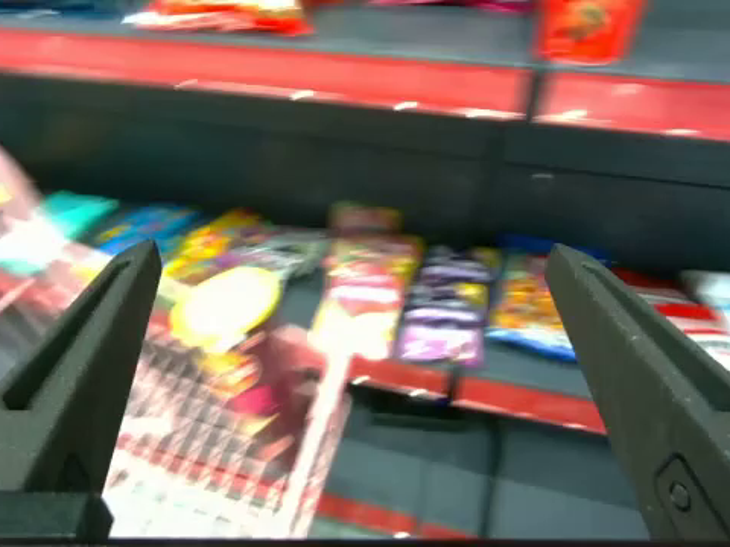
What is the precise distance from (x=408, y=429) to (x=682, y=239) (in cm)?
60.1

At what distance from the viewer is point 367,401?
1053 millimetres

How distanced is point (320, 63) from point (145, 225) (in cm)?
56.8

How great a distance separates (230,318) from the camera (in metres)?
0.349

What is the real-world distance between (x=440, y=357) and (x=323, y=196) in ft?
1.229

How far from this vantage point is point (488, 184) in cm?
82.5

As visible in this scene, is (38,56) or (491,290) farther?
(491,290)

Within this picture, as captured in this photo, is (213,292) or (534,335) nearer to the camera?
(213,292)

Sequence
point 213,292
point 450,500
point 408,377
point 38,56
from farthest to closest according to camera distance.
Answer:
point 450,500 → point 408,377 → point 38,56 → point 213,292

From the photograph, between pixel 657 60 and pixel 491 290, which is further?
pixel 491 290

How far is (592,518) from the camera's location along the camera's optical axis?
0.960 meters

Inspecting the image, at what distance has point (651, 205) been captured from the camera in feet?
2.629

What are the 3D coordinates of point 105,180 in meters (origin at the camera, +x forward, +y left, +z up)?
(0.965, 0.533, 0.192)

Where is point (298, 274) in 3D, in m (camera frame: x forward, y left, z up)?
(0.813, 0.111, -0.002)

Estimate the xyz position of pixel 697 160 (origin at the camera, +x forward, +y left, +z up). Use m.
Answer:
(0.743, -0.469, 0.161)

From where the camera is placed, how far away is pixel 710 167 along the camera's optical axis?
2.450ft

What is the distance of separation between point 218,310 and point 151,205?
2.155 ft

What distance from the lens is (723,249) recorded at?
83.3 centimetres

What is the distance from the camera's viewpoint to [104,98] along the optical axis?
0.841 metres

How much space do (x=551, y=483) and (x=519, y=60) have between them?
0.858m

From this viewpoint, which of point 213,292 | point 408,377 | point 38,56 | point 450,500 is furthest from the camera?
point 450,500

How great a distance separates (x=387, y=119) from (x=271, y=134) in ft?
0.663

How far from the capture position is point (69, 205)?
0.888 m
